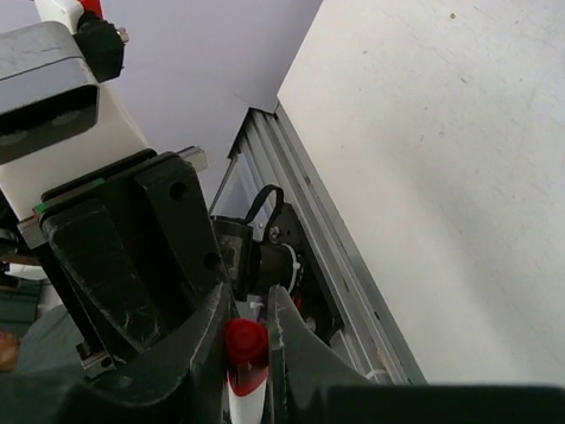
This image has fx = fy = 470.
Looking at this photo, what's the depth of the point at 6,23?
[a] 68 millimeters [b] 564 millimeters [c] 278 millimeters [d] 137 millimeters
b
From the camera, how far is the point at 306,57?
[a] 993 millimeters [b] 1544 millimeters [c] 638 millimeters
c
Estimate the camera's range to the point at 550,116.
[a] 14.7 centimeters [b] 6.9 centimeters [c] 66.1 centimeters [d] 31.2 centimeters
d
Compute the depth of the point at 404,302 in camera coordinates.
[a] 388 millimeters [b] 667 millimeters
a
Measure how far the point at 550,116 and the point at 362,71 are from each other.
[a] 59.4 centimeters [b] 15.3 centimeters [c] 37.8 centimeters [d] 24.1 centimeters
d
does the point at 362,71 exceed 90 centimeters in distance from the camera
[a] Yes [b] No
b
